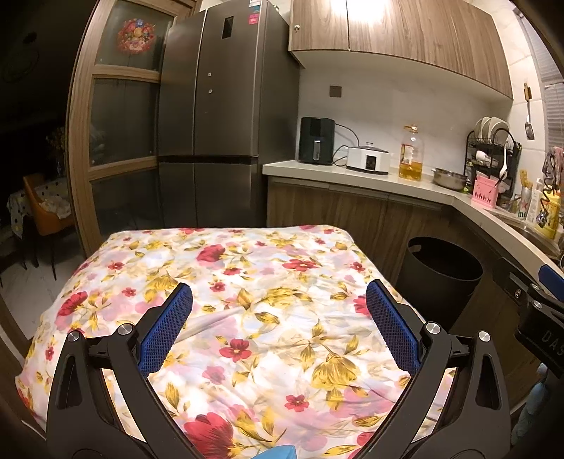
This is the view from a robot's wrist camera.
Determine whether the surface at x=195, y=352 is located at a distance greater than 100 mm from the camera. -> Yes
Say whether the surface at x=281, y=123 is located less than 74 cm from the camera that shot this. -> No
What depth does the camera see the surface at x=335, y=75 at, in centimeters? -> Approx. 125.0 cm
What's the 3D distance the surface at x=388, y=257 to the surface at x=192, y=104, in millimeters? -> Approx. 1318 mm
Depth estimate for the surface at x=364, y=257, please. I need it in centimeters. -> Approx. 54.6 cm
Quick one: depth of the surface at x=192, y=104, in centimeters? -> Approx. 96.3 cm
